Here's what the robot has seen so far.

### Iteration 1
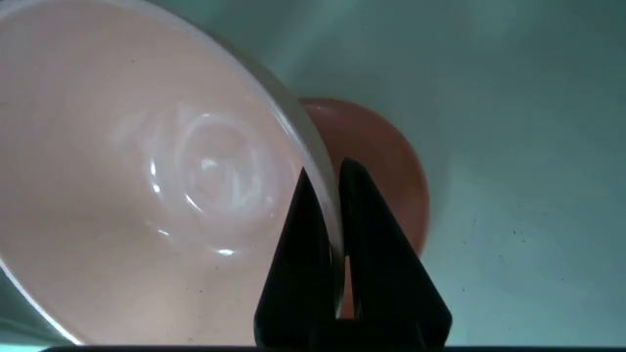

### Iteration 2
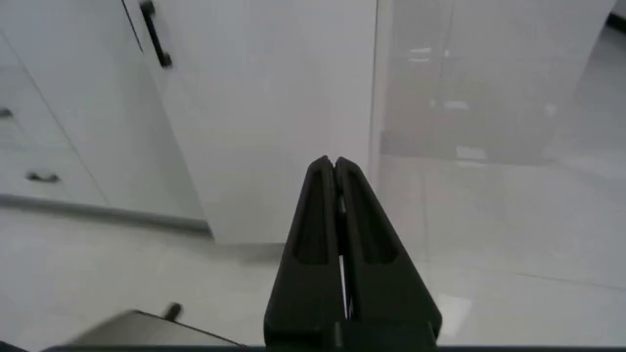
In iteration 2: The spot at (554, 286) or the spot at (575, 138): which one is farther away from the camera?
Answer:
I'd go with the spot at (575, 138).
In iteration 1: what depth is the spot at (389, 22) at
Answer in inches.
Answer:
That's 9.1 inches.
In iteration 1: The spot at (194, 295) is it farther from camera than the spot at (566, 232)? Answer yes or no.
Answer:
Yes
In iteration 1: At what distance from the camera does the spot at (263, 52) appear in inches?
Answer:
Roughly 10.5 inches from the viewpoint.
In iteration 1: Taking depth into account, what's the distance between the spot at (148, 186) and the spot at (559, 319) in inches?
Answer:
Looks like 8.0 inches.
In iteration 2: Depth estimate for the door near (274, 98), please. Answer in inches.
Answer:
Around 24.0 inches.
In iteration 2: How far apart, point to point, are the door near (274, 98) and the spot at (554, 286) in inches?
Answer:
Estimated: 31.3 inches.
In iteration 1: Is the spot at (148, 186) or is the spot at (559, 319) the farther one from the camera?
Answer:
It would be the spot at (148, 186).
